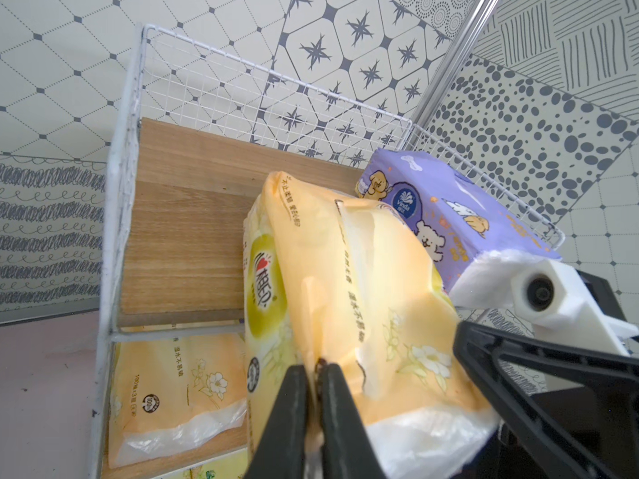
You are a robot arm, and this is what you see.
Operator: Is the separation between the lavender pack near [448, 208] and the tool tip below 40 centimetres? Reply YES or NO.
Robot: YES
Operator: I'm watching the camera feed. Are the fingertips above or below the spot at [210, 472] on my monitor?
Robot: above
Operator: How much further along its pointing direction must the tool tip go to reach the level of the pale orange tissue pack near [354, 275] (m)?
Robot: approximately 0.037 metres
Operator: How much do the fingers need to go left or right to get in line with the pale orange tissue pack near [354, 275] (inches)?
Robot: right 0.7 inches
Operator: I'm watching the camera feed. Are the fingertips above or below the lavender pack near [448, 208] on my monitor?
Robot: below
